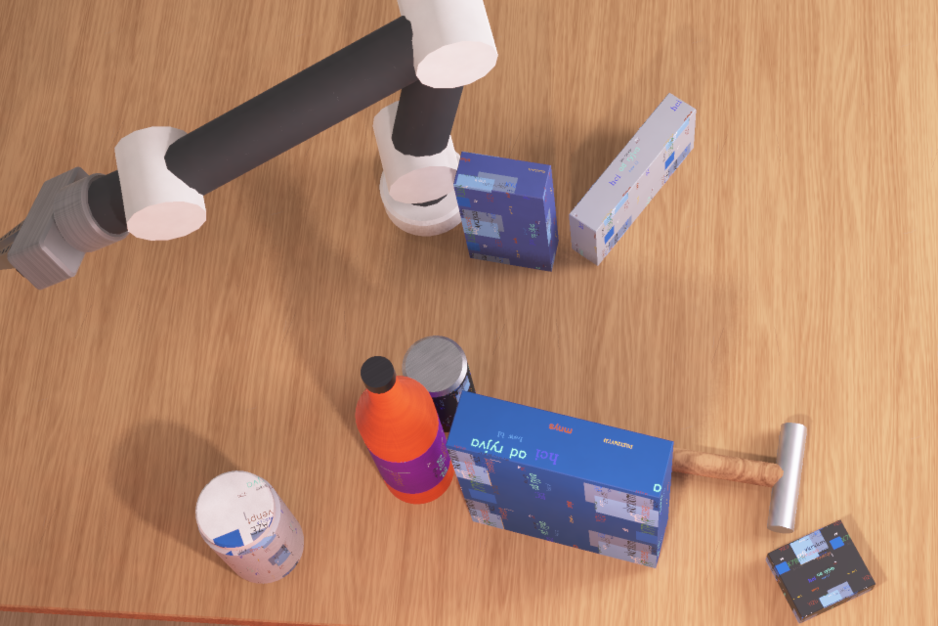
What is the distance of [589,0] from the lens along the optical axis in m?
1.923

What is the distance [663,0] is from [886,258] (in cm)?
40.7

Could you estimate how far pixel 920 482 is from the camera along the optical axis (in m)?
1.671

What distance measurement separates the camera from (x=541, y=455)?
1.443 m

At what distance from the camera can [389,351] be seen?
178.0cm

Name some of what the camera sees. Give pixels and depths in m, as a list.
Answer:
- bottle (403,433): 1.526 m
- can (440,374): 1.634 m

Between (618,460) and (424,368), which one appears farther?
(424,368)

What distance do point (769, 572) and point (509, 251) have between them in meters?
0.435

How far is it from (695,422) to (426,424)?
0.330 metres

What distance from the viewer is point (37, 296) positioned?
6.054ft

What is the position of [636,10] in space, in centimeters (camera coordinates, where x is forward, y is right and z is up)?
(191.2, 19.6, 35.4)

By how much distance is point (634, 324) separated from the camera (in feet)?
5.792

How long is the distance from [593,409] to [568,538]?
0.505 feet

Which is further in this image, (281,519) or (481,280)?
(481,280)

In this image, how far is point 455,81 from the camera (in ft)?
5.097

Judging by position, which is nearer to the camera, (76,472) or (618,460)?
(618,460)

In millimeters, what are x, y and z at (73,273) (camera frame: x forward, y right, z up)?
(1648, -398, 40)

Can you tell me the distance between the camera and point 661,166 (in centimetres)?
177.6
